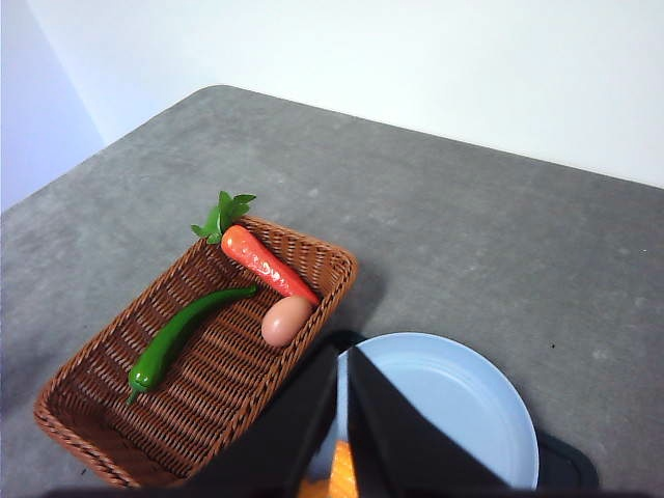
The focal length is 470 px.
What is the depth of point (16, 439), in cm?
46.9
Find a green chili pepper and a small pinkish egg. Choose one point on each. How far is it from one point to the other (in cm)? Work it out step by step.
Green chili pepper: at (177, 338), depth ~ 49.0 cm
Small pinkish egg: at (286, 320), depth ~ 46.5 cm
Gap across the image ~ 11.8 cm
Depth gap = 49.0 - 46.5 = 2.5 cm
Distance = sqrt(gap across the image**2 + depth gap**2) = sqrt(11.8**2 + 2.5**2) = 12.1 cm
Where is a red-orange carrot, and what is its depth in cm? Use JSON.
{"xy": [267, 265], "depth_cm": 52.3}
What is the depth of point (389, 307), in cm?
52.8
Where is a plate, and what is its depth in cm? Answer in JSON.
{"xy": [446, 404], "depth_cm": 42.8}
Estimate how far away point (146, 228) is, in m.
0.685
